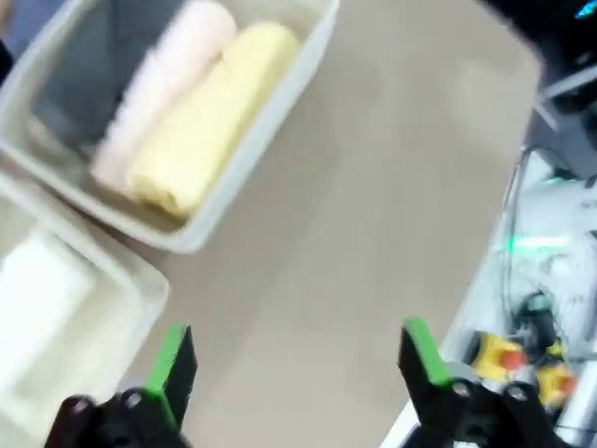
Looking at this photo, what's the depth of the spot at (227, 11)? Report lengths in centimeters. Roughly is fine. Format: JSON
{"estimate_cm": 34}

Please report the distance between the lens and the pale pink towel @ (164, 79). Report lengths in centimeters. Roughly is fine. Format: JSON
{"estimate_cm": 31}

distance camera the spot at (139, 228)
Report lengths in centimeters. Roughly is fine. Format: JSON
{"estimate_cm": 26}

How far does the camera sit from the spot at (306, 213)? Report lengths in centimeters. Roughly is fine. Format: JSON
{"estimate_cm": 41}

